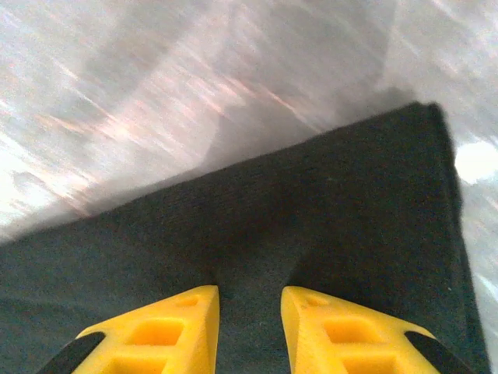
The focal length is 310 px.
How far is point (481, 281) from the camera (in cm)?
7.9
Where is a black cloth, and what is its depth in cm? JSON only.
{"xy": [346, 214], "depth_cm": 7.5}
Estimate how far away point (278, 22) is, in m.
0.061
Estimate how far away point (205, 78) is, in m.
0.068
